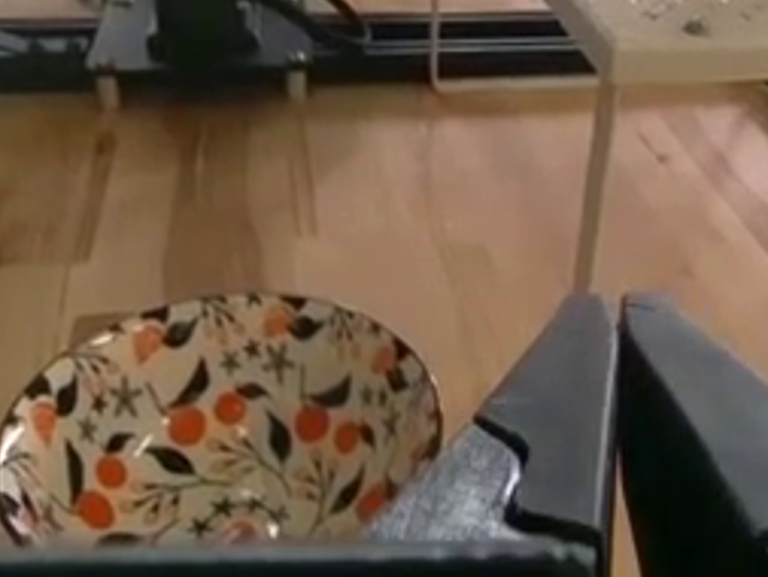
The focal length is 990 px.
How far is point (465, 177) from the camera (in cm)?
52.3
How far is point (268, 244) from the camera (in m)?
0.454
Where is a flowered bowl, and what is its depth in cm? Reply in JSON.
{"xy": [214, 414], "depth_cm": 32.4}
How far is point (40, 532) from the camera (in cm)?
25.5
